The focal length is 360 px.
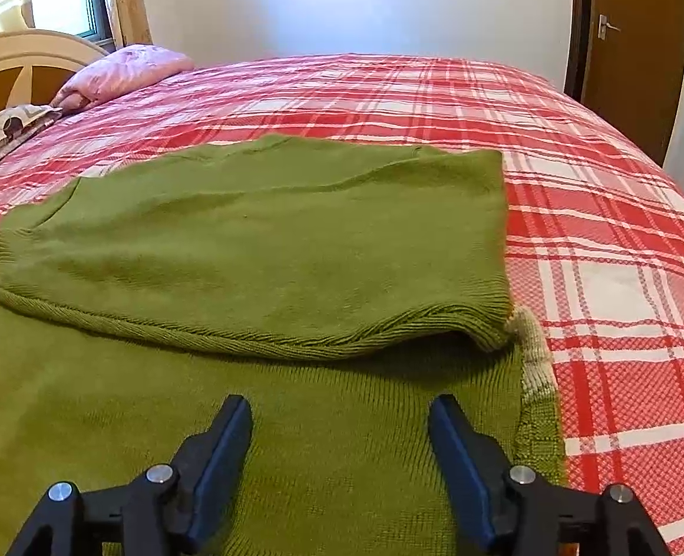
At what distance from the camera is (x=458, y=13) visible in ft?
5.126

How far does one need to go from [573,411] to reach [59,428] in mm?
198

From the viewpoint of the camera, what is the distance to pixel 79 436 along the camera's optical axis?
3.96 inches

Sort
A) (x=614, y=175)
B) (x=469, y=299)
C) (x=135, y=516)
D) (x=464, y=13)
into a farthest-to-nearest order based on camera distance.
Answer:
(x=464, y=13), (x=614, y=175), (x=469, y=299), (x=135, y=516)

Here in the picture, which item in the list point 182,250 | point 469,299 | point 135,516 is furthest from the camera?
point 182,250

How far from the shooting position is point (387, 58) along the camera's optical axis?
97.1 centimetres

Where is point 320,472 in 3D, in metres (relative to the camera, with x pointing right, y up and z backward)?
(-0.006, -0.057, -0.096)

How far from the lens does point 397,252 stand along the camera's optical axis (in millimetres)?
161

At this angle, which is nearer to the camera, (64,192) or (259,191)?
(259,191)

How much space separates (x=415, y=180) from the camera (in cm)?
21.5

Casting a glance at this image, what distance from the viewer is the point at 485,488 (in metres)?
0.064

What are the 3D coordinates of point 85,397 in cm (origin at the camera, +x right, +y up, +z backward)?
(-10.4, -4.6, -11.4)

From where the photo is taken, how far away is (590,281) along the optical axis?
157 mm

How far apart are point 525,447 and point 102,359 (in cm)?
16.8

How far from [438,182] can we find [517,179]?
0.086 metres

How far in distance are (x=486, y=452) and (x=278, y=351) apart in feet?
0.262

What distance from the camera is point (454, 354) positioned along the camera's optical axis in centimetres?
12.4

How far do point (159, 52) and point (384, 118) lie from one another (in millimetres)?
1467

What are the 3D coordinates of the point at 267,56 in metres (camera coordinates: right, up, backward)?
(-0.456, 1.387, -1.924)

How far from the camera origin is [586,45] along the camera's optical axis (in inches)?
53.89

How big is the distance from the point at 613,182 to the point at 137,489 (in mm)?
375

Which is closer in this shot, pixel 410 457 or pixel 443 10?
pixel 410 457

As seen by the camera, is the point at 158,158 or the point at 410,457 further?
the point at 158,158
